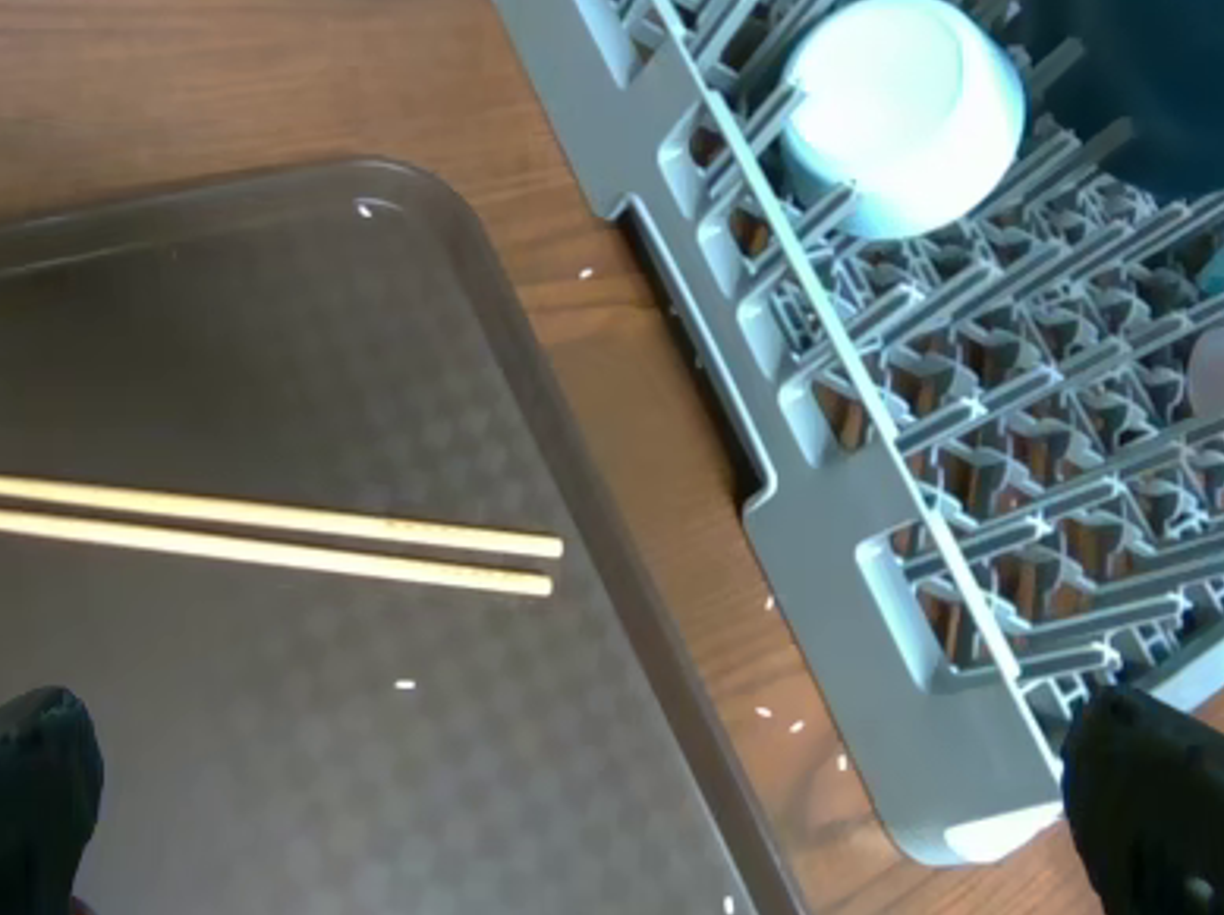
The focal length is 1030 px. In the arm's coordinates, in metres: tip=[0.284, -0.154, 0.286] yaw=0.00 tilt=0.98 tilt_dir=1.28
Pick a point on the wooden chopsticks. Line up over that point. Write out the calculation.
Wooden chopsticks: pixel (265, 554)
Where the gripper would land: (238, 845)
Offset right in the picture ≈ -0.005 m, ignoring height (the point only appears right of the landing spot because of the viewpoint)
Offset up in the picture ≈ 0.097 m
Picture right, in the arm's axes = (cos(yaw), sin(yaw)) = (cos(0.00), sin(0.00)) = (1.000, 0.000)
Picture up, in the arm's axes = (-sin(yaw), cos(yaw)) = (0.000, 1.000)
Move = offset right × picture right + offset up × picture up = -0.005 × (1.000, 0.000) + 0.097 × (0.000, 1.000) = (-0.005, 0.097) m
Target = tip + move = (0.284, -0.154) + (-0.005, 0.097) = (0.279, -0.057) m
Length of the move = √((-0.005)² + 0.097²) = 0.097 m
Lined up already (within 0.02 m)? 0.097 ≥ 0.02, so no
